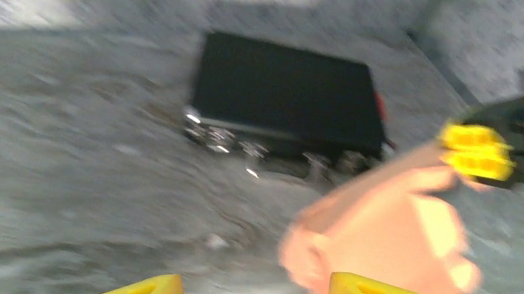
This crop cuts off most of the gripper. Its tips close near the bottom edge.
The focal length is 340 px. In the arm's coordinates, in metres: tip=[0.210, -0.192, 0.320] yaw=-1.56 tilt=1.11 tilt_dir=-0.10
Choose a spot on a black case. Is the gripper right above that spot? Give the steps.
Black case: pixel (289, 102)
Going straight down, the gripper lands: below the picture
Error right in the picture ≈ 0.106 m
Error up in the picture ≈ 0.346 m
Picture right, in the arm's axes = (cos(yaw), sin(yaw)) = (cos(-1.56), sin(-1.56)) = (0.011, -1.000)
Picture up, in the arm's axes = (-sin(yaw), cos(yaw)) = (1.000, 0.011)
Move = error right * picture right + error up * picture up = 0.106 * (0.011, -1.000) + 0.346 * (1.000, 0.011) = (0.347, -0.102) m
New position = tip + move = (0.210, -0.192) + (0.347, -0.102) = (0.557, -0.294) m
Distance to move = sqrt(0.347^2 + (-0.102)^2) = 0.362 m
Lined up (within 0.02 m)? 0.362 >= 0.02, so no
